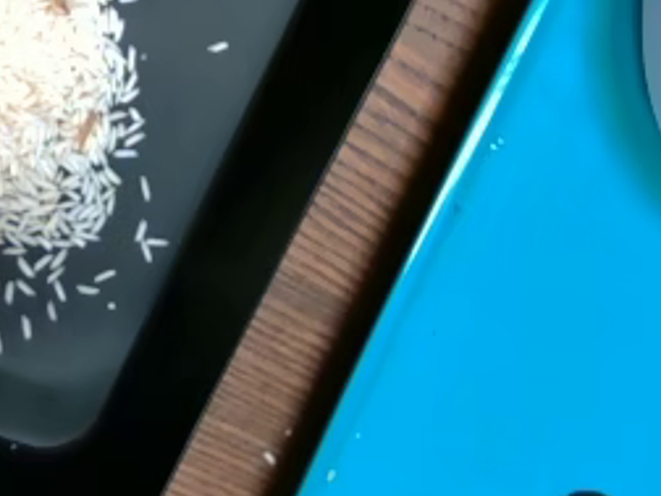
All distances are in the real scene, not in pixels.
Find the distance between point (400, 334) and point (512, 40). ~9.1 cm
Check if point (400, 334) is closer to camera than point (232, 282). no
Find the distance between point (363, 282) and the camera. ~26.4 cm
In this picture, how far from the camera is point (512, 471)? ~30.5 cm
